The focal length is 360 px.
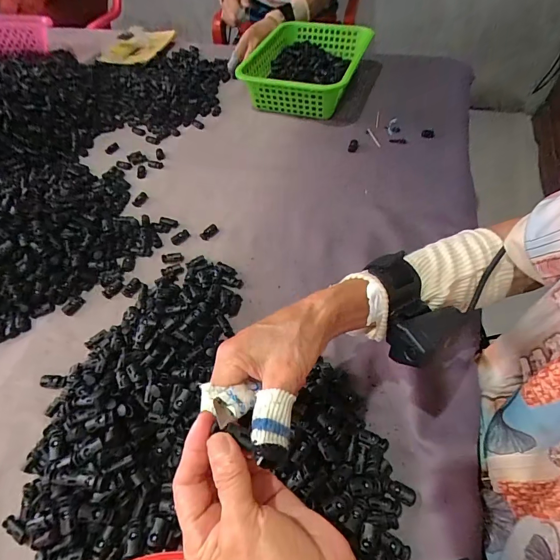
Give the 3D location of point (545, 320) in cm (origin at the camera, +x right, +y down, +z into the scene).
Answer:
(22.4, 3.4, 30.0)

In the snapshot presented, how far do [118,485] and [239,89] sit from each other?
0.772 metres

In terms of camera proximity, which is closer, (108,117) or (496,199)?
(108,117)

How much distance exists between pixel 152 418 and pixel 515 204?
6.987 ft

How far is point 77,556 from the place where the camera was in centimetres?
28.5

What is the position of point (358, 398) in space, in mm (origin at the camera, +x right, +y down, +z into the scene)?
(83, 124, 373)

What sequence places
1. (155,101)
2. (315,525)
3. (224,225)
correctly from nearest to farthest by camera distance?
(315,525) < (224,225) < (155,101)

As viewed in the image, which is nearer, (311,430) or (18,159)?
(311,430)

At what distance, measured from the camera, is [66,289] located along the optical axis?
1.522 ft

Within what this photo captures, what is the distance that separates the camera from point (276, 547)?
0.178 m

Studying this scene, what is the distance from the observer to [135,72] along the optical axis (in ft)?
2.666

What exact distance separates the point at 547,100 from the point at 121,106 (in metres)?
1.625

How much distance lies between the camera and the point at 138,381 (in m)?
0.351

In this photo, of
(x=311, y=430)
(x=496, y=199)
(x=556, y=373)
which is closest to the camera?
(x=556, y=373)

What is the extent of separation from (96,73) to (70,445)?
807 millimetres

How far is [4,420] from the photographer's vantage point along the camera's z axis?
14.64 inches

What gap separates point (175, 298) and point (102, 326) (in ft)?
0.329

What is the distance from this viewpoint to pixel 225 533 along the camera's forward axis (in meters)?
0.182

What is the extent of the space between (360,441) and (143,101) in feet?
2.522

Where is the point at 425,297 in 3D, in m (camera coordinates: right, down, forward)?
(0.127, 0.016, 0.310)

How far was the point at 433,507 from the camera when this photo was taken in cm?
30.0

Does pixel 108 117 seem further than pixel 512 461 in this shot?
Yes

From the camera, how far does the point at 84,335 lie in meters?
0.440
